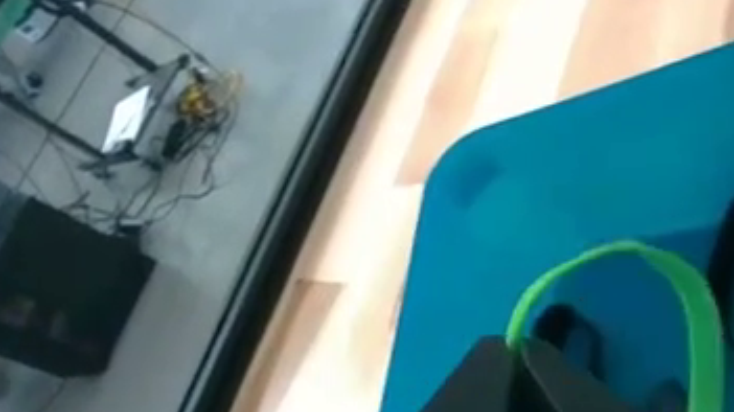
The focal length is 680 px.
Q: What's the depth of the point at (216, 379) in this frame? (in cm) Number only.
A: 34.6
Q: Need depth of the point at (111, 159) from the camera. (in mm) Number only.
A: 3311
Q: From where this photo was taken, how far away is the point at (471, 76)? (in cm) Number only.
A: 35.5
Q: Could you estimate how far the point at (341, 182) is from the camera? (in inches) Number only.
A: 15.2
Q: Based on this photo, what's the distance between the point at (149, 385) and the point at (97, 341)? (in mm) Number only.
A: 380
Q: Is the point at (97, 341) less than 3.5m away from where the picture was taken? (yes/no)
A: yes
